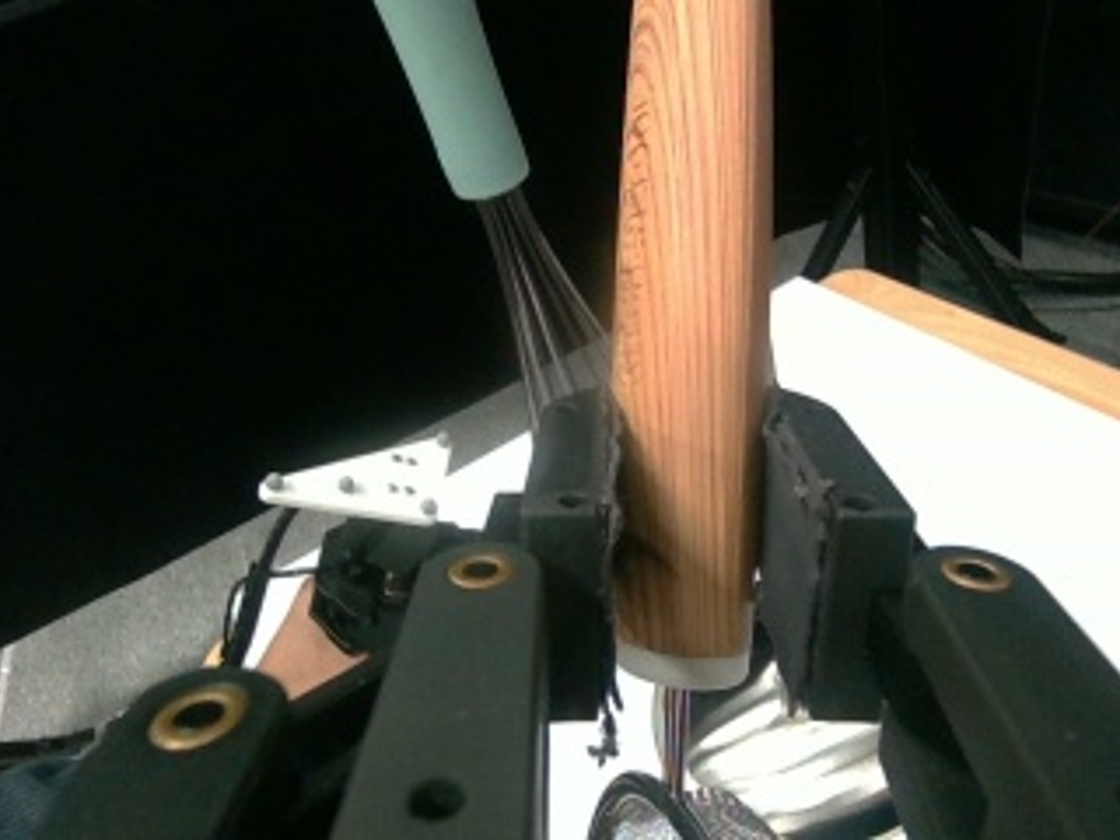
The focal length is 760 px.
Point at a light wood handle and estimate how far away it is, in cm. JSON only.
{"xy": [705, 638], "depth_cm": 9.4}
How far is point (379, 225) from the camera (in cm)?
124.4
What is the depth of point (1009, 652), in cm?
6.0
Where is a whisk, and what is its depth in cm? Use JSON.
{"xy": [453, 113], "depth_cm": 17.8}
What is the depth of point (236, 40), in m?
1.002
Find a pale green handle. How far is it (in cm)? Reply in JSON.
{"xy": [425, 40], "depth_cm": 16.8}
